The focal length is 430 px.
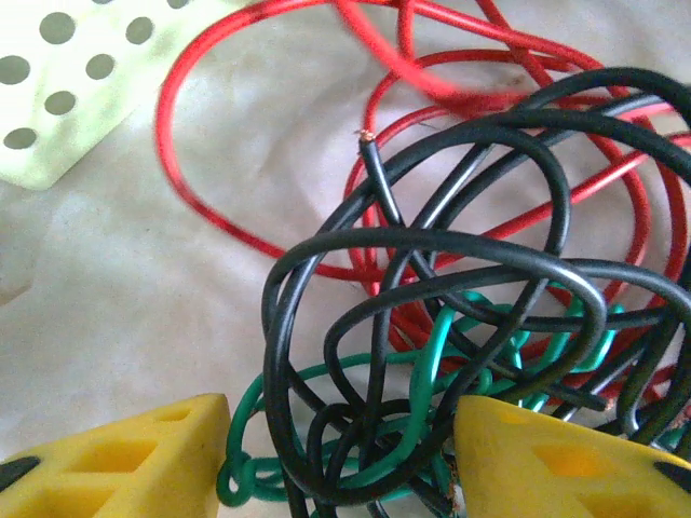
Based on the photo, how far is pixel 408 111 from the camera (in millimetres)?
125

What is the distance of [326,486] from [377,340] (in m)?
0.030

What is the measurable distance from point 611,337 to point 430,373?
0.142ft

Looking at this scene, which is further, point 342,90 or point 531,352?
point 342,90

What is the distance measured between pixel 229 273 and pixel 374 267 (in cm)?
4.2

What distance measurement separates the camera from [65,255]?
5.20 inches

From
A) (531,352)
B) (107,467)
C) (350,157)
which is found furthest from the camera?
(350,157)

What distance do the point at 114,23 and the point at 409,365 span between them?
127 millimetres

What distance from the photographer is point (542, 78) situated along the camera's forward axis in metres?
0.117

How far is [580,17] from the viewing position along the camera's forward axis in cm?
12.3

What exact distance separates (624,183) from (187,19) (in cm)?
14.2

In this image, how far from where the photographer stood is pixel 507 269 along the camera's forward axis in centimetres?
6.9

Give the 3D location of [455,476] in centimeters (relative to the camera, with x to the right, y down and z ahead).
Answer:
(2.6, 4.8, 9.4)

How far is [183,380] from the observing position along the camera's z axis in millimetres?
121

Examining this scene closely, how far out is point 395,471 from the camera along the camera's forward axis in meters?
0.085

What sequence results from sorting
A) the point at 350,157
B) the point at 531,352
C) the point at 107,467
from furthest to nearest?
the point at 350,157 > the point at 531,352 > the point at 107,467

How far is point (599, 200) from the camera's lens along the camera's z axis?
0.372ft

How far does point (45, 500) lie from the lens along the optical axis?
58 millimetres

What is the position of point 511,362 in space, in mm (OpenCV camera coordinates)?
(38, 22, 93)

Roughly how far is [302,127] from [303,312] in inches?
2.19

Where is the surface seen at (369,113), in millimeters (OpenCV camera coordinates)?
(9, -44, 126)

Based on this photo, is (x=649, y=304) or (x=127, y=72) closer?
(x=649, y=304)

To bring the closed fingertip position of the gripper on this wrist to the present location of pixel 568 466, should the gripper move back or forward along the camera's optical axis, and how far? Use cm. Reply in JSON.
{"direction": "back", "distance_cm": 2.2}

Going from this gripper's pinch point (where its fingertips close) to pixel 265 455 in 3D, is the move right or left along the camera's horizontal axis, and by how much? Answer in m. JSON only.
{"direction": "left", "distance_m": 0.021}

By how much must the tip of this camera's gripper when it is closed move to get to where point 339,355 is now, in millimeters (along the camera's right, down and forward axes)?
(0, -9, 22)

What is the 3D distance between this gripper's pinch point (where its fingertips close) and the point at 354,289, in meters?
0.037

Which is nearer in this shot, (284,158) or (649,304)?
(649,304)
